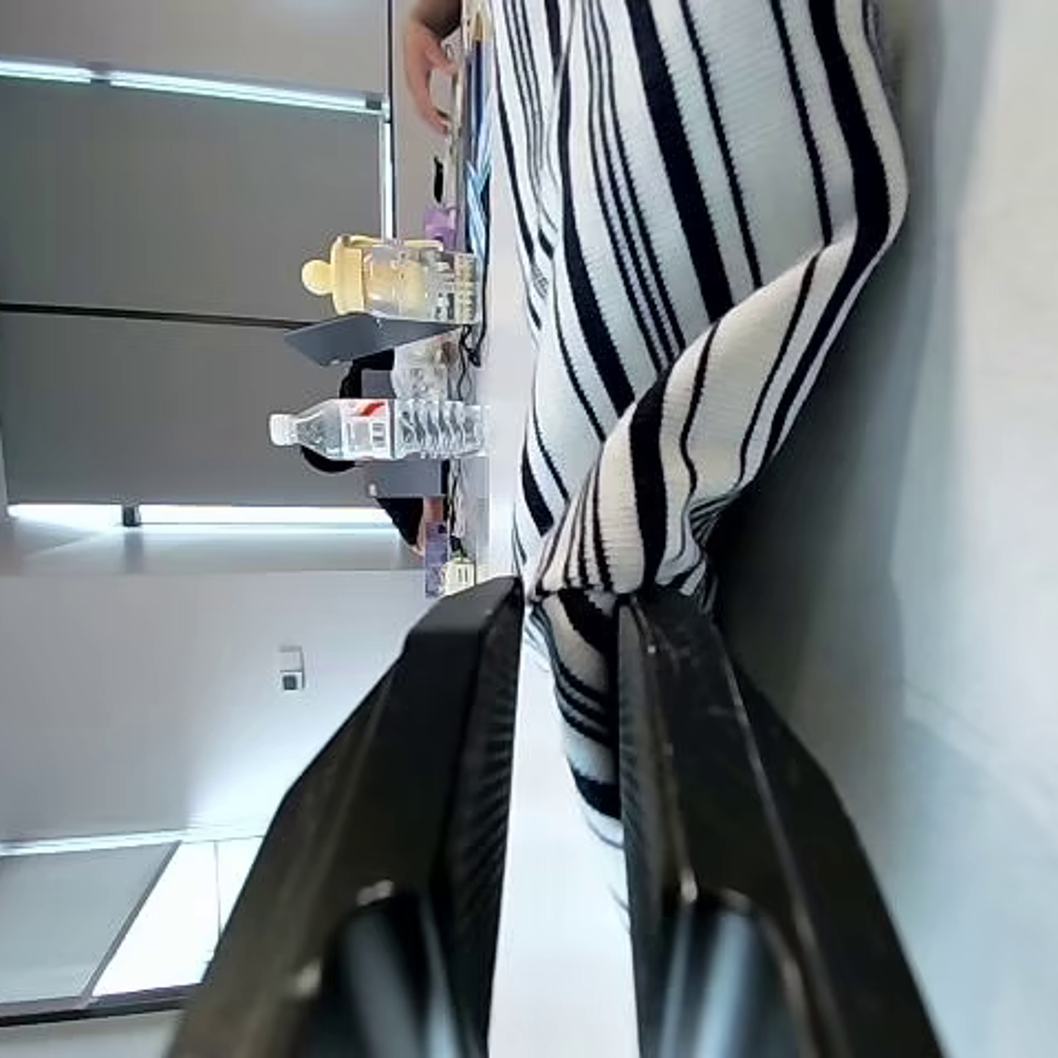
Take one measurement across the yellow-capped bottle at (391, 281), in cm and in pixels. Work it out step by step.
Actual span ≈ 8.3 cm
Opposite edges: (388, 315), (395, 241)
Apparent span = √((395 − 388)² + (315 − 241)²) = 74 px
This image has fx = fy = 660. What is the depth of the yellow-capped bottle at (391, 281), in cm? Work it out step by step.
Depth = focal length × actual span / apparent span = 660 × 8.3 / 74 = 74.0 cm
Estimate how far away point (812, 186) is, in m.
0.085
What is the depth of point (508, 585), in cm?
9.3
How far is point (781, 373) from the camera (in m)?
0.081
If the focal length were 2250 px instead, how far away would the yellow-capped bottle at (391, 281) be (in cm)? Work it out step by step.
Depth = focal length × actual span / apparent span = 2250 × 8.3 / 74 = 252.4 cm
